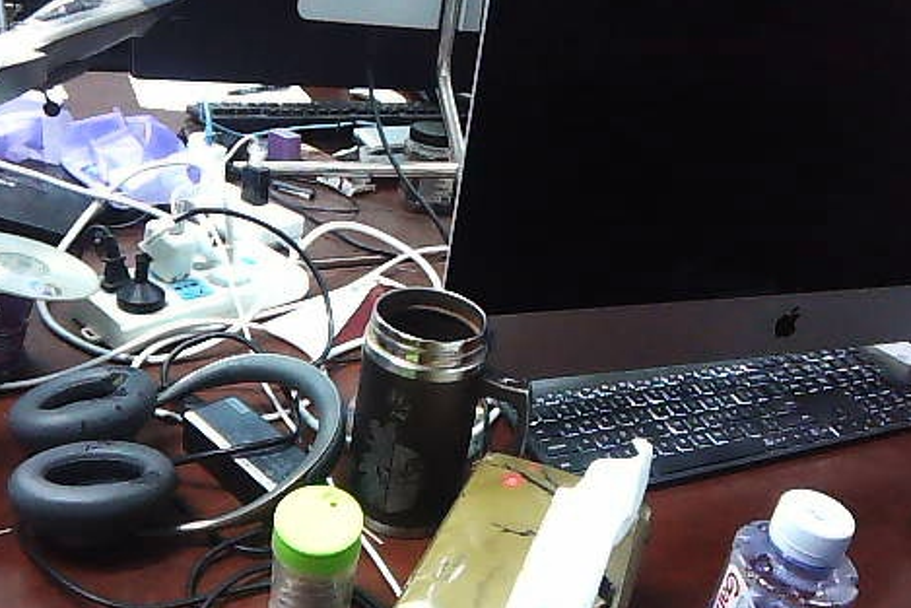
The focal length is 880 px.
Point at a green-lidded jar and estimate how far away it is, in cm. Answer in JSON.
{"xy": [317, 527], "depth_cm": 49.5}
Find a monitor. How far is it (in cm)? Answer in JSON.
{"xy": [739, 152], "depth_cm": 64.5}
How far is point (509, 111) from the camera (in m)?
0.564
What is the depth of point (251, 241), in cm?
89.8
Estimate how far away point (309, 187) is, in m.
1.123
